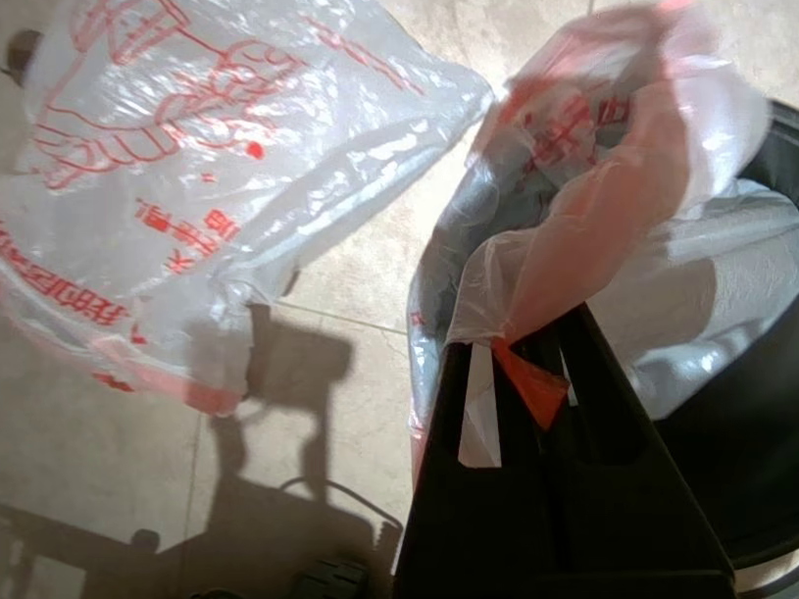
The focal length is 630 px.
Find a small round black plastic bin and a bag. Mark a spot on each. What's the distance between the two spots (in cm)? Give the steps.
Small round black plastic bin: pixel (788, 438), depth ~ 36.6 cm
Bag: pixel (243, 108), depth ~ 55.9 cm
Difference in the image plane ~ 46.2 cm
Depth difference = 55.9 - 36.6 = 19.3 cm
Total distance = sqrt(difference in the image plane**2 + depth difference**2) = sqrt(46.2**2 + 19.3**2) = 50.1 cm
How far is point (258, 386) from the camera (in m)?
0.650
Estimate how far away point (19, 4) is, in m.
0.614
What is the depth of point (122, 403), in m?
0.678
